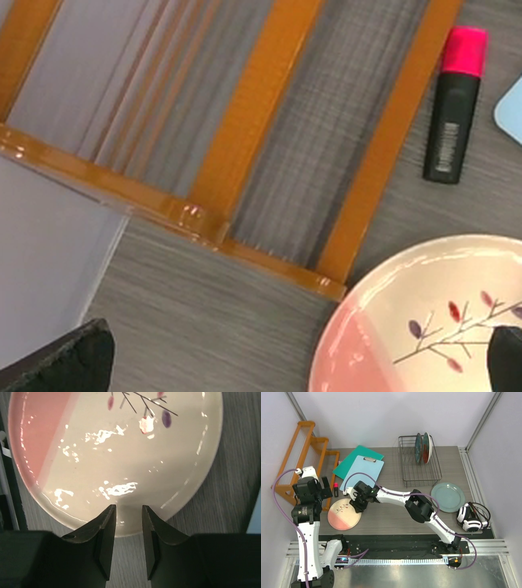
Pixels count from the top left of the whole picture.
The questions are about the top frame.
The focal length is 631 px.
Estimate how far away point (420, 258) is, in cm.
40.6
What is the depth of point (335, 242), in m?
0.404
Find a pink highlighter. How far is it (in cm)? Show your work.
Pixel: (452, 104)
Opposite edges: (439, 183), (470, 26)
Apparent size = √((470 − 439)² + (183 − 26)²) = 160 px
True size ≈ 10.8 cm
Distance = focal length × true size / apparent size = 631 × 10.8 / 160 = 42.6 cm
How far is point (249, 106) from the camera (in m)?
0.277
